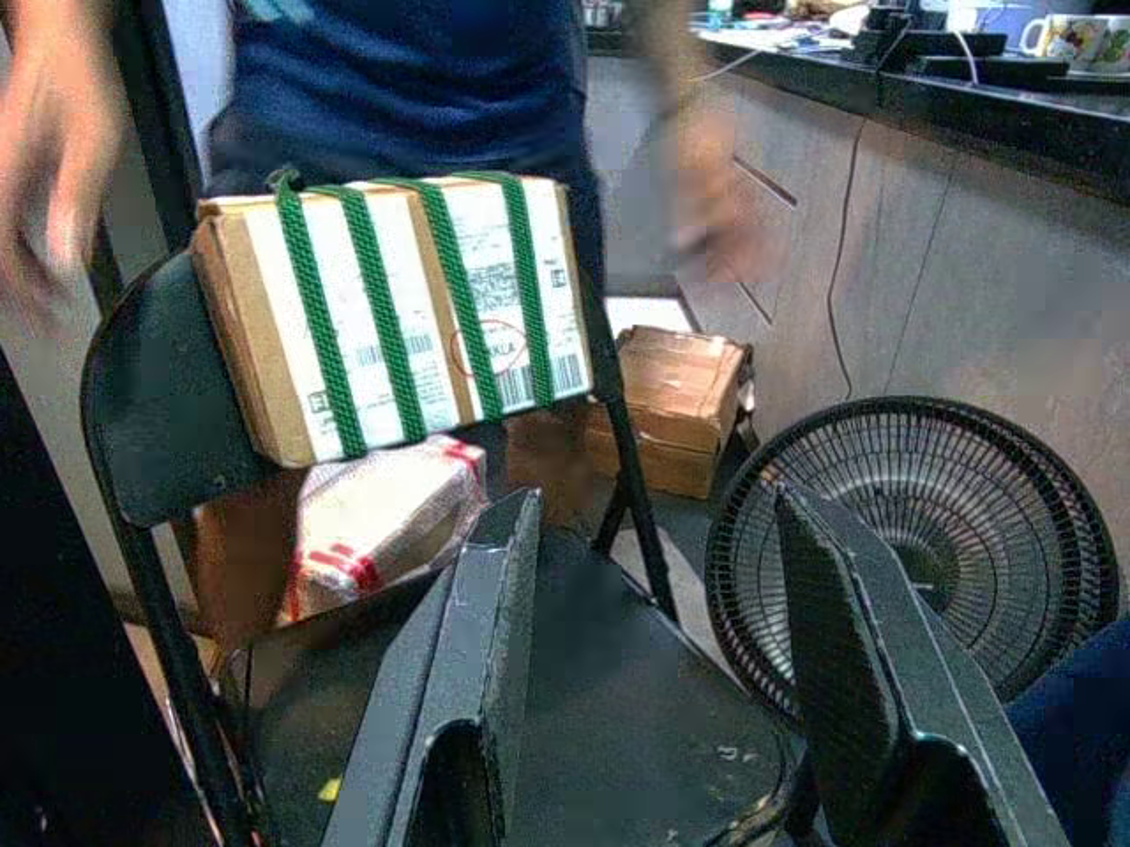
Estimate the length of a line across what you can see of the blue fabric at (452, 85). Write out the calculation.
True size ≈ 29.2 cm
Endpoints: (233, 85), (583, 85)
Size in pixels = 583 - 233 = 350 px
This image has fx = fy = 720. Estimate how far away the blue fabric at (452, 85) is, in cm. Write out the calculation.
Depth = focal length × true size / size in pixels = 720 × 29.2 / 350 = 60.1 cm
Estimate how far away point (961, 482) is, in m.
0.615
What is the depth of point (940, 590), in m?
0.616
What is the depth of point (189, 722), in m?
0.465
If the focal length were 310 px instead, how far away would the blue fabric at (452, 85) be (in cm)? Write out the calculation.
Depth = focal length × true size / size in pixels = 310 × 29.2 / 350 = 25.9 cm
